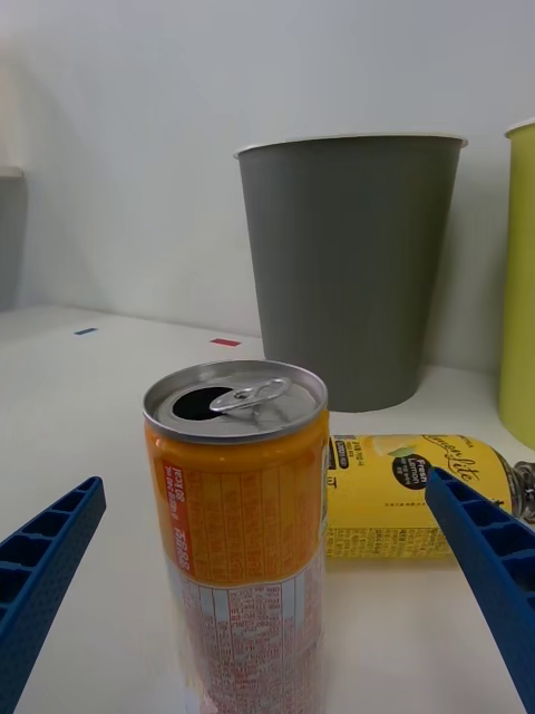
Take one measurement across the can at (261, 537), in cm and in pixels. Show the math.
Actual size ≈ 4.8 cm
Edge pixels: (162, 537), (324, 537)
Size in pixels = 324 - 162 = 162 px
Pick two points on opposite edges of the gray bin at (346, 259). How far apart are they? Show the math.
Actual size ≈ 23.3 cm
Edge pixels: (350, 137), (367, 410)
Size in pixels = √((367 - 350)² + (410 - 137)²) = 274 px
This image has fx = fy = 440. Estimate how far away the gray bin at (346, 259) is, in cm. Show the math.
Distance from the camera = focal length × actual size / size in pixels = 440 × 23.3 / 274 = 37.4 cm
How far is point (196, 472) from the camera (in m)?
0.10
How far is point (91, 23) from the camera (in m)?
0.64
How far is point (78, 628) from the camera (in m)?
0.20
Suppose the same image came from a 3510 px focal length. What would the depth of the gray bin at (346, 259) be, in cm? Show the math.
Distance from the camera = focal length × actual size / size in pixels = 3510 × 23.3 / 274 = 298.5 cm
